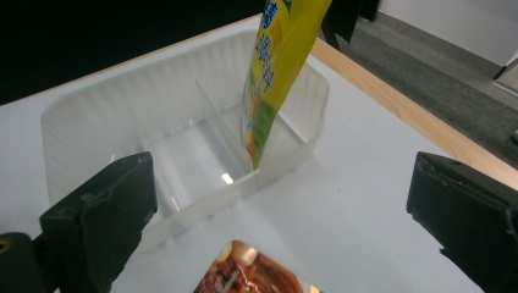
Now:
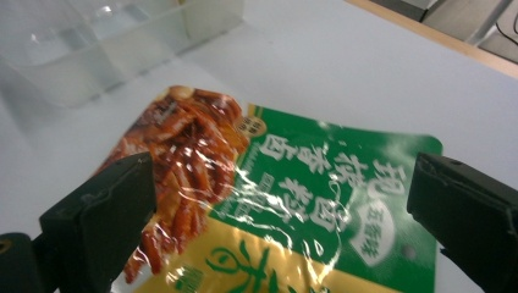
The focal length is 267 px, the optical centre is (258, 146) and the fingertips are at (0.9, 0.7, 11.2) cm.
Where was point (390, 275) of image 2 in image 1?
out of view
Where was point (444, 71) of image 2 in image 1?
out of view
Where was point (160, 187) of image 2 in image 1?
out of view
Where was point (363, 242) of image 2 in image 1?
out of view
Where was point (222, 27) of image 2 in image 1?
[291, 166]
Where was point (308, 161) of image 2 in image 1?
out of view
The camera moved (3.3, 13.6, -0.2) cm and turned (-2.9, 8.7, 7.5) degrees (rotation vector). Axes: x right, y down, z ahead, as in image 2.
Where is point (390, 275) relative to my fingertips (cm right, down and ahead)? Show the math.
Match in image 1: out of view, so can't triangulate
Depth by eye ~ 14.8 cm
Right of the camera ~ 7.4 cm
Down from the camera ~ 7.3 cm
Offset = (right, down, depth) - fingertips = (7.4, 7.3, 14.8) - (0.9, 0.7, 11.2) = (6.5, 6.6, 3.6) cm
Between the fingers? no
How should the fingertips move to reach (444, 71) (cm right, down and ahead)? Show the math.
Match in image 1: out of view, so can't triangulate
Depth by eye ~ 26.3 cm
Right of the camera ~ 18.5 cm
Down from the camera ~ -7.5 cm
Offset = (right, down, depth) - fingertips = (18.5, -7.5, 26.3) - (0.9, 0.7, 11.2) = (17.6, -8.2, 15.1) cm
Between the fingers? no
